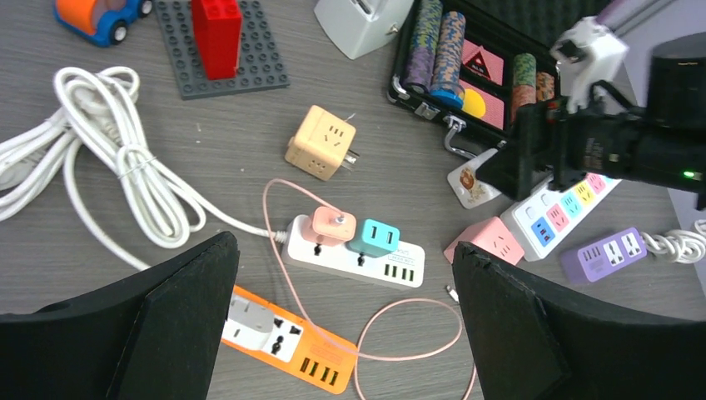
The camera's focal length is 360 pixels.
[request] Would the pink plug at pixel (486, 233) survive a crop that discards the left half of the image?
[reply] yes
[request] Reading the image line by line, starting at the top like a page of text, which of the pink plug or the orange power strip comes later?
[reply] the orange power strip
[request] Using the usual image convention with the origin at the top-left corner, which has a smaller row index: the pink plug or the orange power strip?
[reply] the pink plug
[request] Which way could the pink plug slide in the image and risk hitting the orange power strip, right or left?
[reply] left
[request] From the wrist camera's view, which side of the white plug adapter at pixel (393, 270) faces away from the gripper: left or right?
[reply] right
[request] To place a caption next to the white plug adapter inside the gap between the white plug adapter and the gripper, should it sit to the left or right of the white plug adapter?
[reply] left
